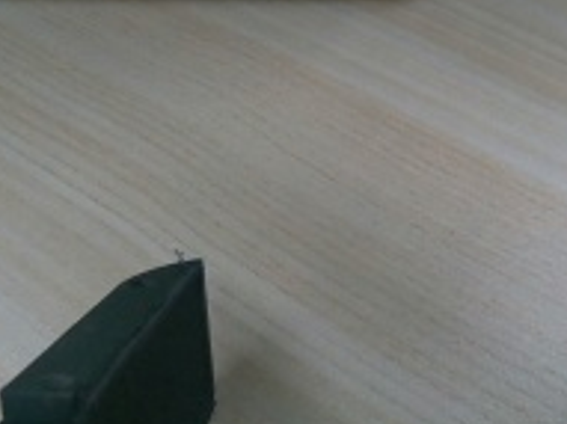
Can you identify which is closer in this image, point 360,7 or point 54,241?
point 54,241

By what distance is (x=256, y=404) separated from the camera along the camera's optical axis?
10.3 centimetres

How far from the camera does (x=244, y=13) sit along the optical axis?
0.504ft

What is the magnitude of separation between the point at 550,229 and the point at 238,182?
0.059 metres

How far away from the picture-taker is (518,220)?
11.4 cm

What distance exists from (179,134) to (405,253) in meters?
0.053

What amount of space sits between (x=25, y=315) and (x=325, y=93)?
0.230ft

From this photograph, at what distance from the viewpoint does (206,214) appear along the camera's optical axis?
125 mm

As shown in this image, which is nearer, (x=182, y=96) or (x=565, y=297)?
(x=565, y=297)

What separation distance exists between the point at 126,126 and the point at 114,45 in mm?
24

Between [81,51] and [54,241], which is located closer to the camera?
[54,241]

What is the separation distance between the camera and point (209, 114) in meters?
0.138

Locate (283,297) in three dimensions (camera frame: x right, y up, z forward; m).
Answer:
(0.000, -0.015, 0.113)

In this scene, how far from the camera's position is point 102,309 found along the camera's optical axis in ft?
0.255

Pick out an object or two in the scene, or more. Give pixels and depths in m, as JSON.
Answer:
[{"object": "table", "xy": [482, 120], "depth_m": 0.127}]

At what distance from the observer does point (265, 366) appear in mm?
107

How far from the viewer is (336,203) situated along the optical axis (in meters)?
0.122

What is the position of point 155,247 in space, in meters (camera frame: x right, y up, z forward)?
(-0.022, -0.007, 0.123)
